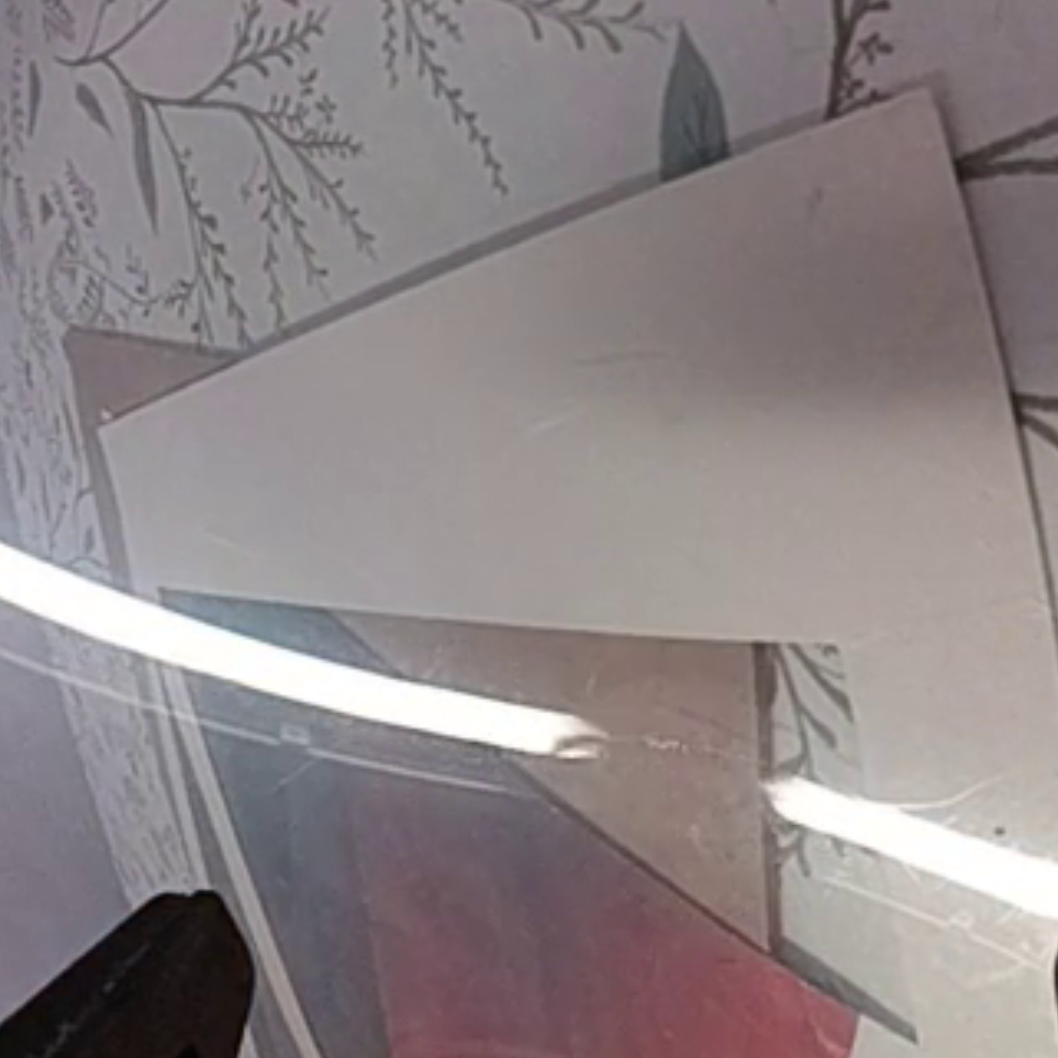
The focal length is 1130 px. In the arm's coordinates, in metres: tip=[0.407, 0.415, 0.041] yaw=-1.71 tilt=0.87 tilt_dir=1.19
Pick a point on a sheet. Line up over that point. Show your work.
Sheet: at (561, 884)
Going straight down, the gripper lands at: (873, 812)
Error right in the image: about -0.058 m
Error up in the image: about -0.046 m
Image right, in the arm's axes = (cos(yaw), sin(yaw)) = (cos(-1.71), sin(-1.71)) = (-0.139, -0.990)
Image up, in the arm's axes = (-sin(yaw), cos(yaw)) = (0.990, -0.139)
Move = error right * image right + error up * image up = -0.058 * (-0.139, -0.990) + (-0.046) * (0.990, -0.139) = (-0.037, 0.064) m
Target = tip + move = (0.407, 0.415) + (-0.037, 0.064) = (0.370, 0.479) m
Distance to move = sqrt((-0.037)^2 + 0.064^2) = 0.074 m
Already lined up (within 0.02 m)? 0.074 >= 0.02, so no
